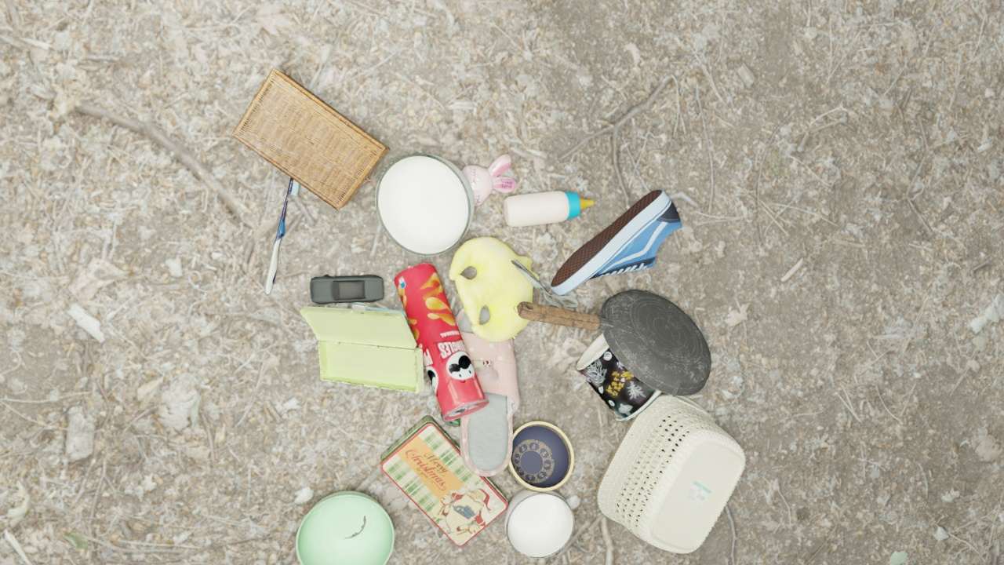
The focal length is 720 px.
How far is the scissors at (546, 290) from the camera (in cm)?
113.4
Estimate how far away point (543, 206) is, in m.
1.115
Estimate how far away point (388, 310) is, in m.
1.137
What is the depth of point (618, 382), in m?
1.110
